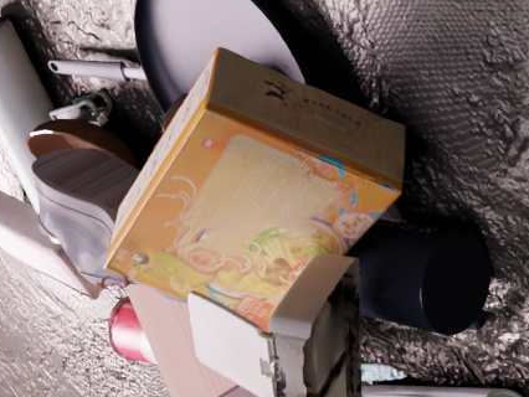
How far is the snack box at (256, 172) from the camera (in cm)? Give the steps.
Opposite edges: (165, 127), (377, 220)
Actual size parallel to the image plane ≈ 16.6 cm
Size in the image = √((377 − 165)² + (220 − 127)²) = 232 px
Focal length ≈ 1140 px
Depth = focal length × actual size ÷ size in the image = 1140 × 16.6 ÷ 232 = 81.6 cm
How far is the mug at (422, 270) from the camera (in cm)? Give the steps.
Opposite edges: (360, 275), (493, 275)
Actual size parallel to the image plane ≈ 9.5 cm
Size in the image = 493 − 360 = 133 px
Depth = focal length × actual size ÷ size in the image = 1140 × 9.5 ÷ 133 = 81.4 cm
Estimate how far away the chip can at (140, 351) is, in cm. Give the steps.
Opposite edges: (107, 323), (274, 369)
Actual size parallel to the image plane ≈ 17.1 cm
Size in the image = √((274 − 107)² + (369 − 323)²) = 173 px
Depth = focal length × actual size ÷ size in the image = 1140 × 17.1 ÷ 173 = 112.7 cm
